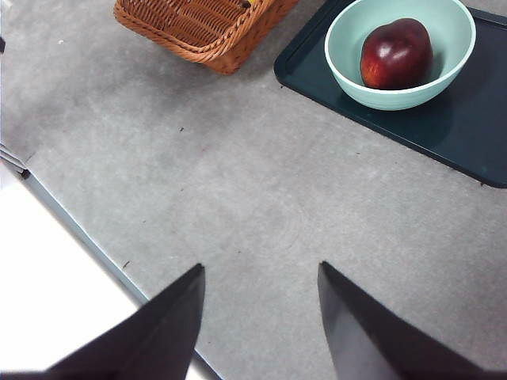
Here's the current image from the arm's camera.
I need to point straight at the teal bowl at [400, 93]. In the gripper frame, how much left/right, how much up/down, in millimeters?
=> It's 111 millimetres right and 40 millimetres up in the gripper's frame.
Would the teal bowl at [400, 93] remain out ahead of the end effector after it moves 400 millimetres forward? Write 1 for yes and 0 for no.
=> 0
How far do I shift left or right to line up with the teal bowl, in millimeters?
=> Just about 111 millimetres right.
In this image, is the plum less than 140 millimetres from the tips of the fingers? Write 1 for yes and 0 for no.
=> 0
